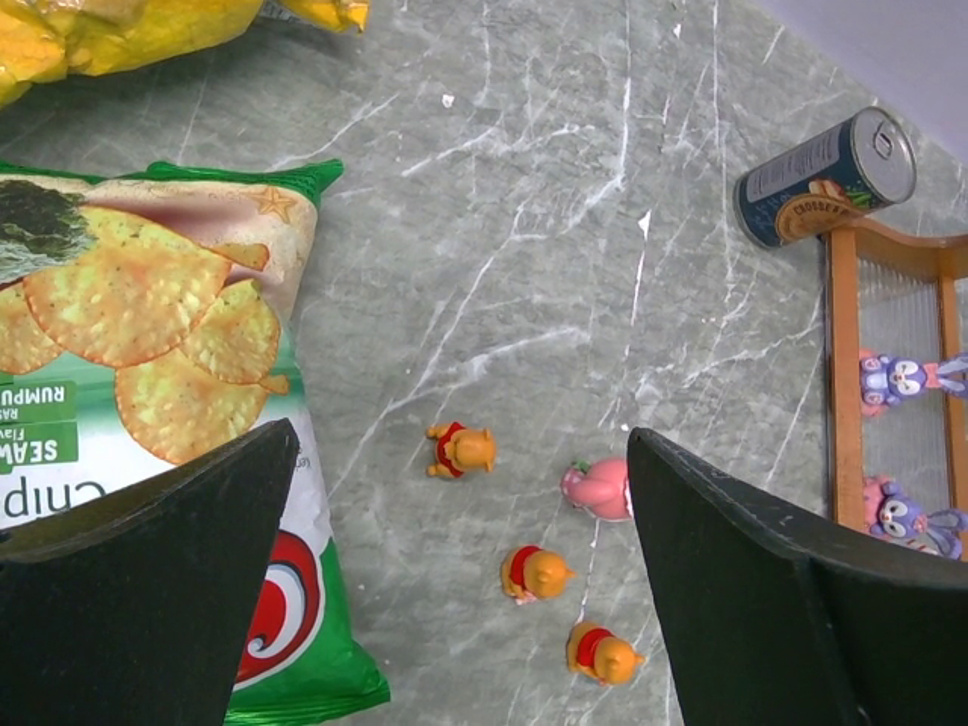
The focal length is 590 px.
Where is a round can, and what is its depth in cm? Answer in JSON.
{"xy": [855, 170], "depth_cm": 41.6}
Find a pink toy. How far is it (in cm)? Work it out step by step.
Position in the image: (596, 487)
Endpoints: (593, 464), (598, 516)
Apparent size = √((598 − 593)² + (516 − 464)²) = 52 px
Actual size ≈ 3.0 cm
Depth = focal length × actual size ÷ apparent size = 590 × 3.0 ÷ 52 = 34.0 cm
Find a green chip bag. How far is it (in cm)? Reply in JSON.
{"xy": [148, 283], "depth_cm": 22.6}
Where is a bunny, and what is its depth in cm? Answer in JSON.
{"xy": [893, 381], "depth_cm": 50.5}
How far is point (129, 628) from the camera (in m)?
0.082
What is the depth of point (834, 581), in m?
0.061
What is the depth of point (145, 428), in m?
0.218
